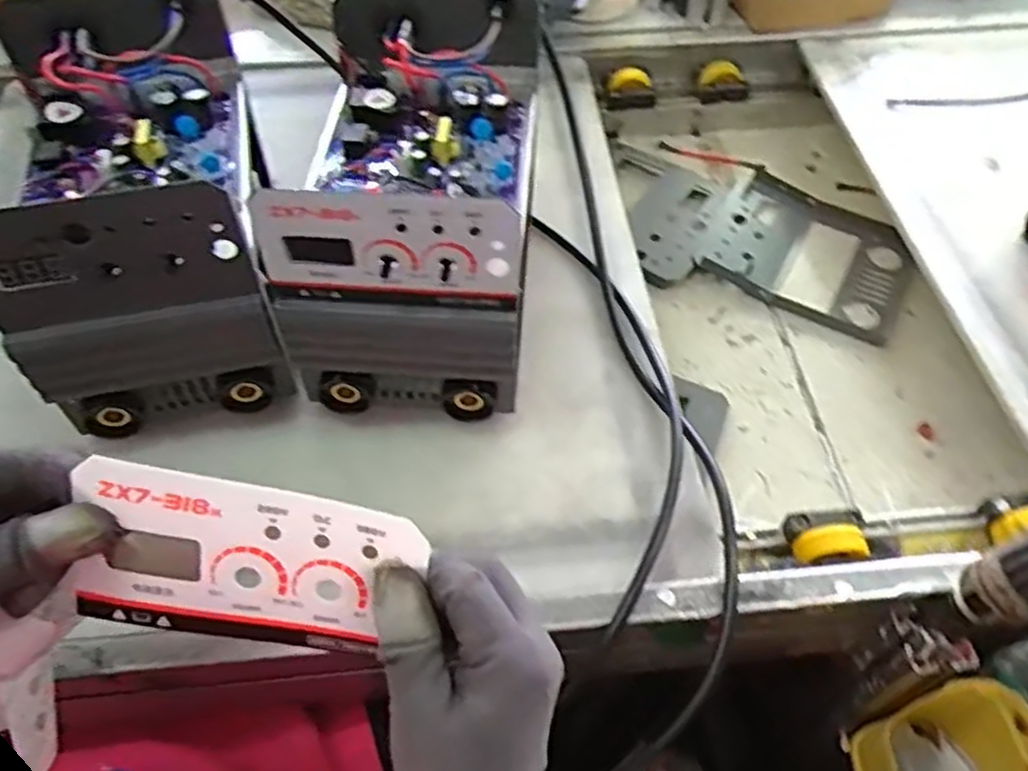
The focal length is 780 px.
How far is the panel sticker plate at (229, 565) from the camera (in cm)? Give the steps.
Endpoints: (71, 490), (429, 559)
Actual size ≈ 14.9 cm
Size in pixels = √((429 - 71)² + (559 - 490)²) = 365 px
Depth = focal length · actual size / size in pixels = 780 · 14.9 / 365 = 31.8 cm
